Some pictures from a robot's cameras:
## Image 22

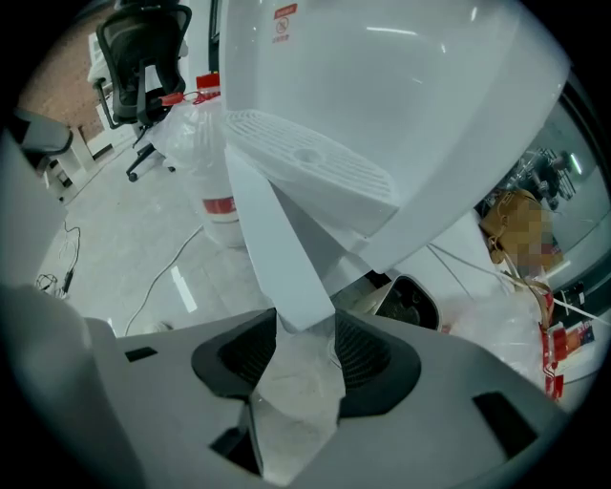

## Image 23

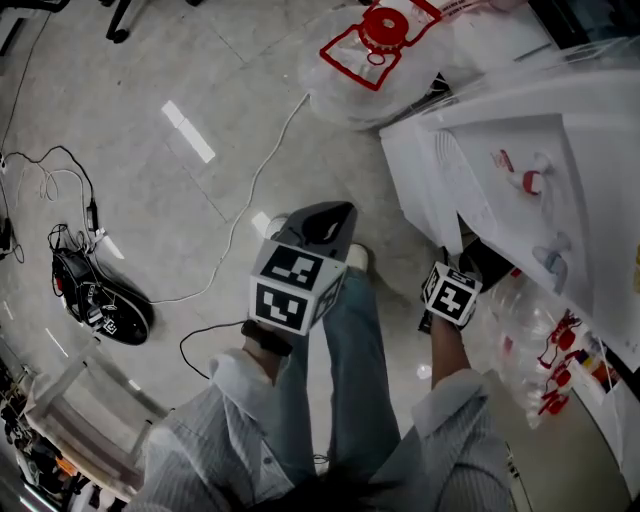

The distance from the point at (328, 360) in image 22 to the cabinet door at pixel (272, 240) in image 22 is 18.5 inches.
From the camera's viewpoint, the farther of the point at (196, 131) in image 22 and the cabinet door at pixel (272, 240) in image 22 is the point at (196, 131) in image 22.
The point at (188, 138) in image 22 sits 8.0 inches from the camera.
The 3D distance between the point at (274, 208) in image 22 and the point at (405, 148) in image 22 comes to 4.3 inches.
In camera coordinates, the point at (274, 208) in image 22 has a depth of 5.1 inches.
